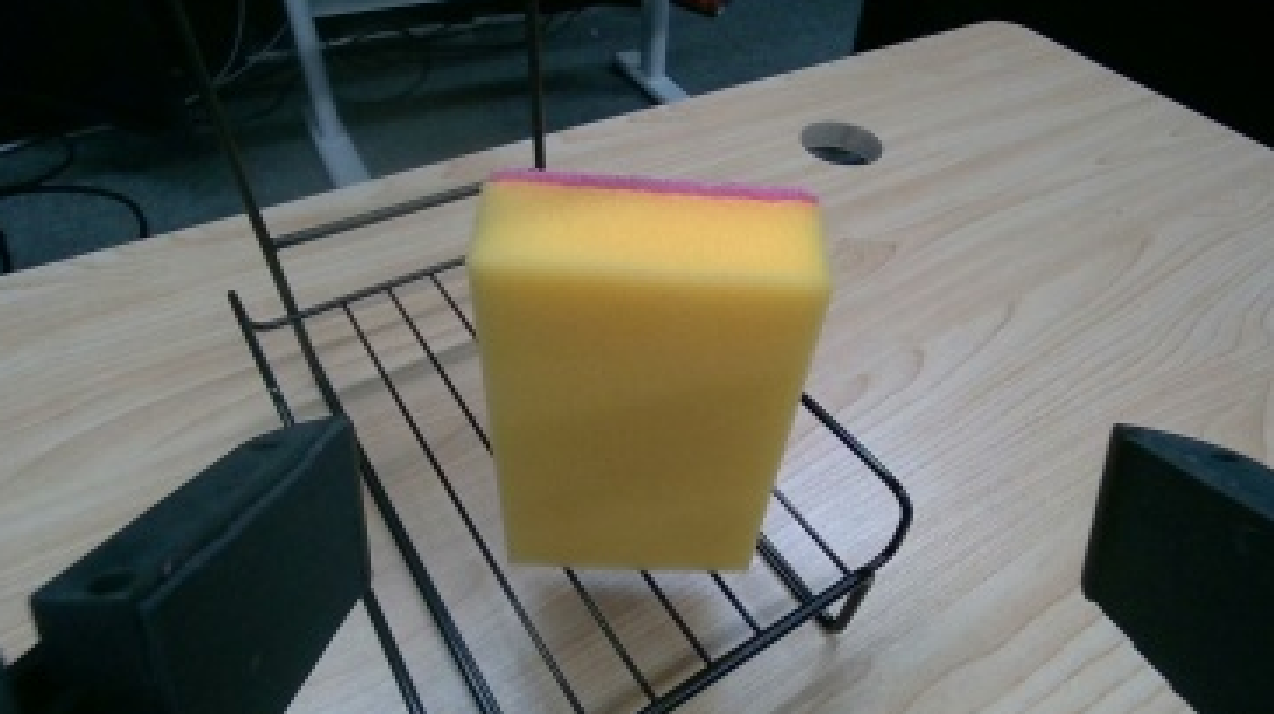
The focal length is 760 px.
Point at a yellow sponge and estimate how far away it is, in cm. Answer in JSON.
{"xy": [649, 281], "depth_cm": 14.5}
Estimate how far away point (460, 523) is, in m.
0.267
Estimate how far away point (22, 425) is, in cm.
28.1
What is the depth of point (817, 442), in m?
0.303
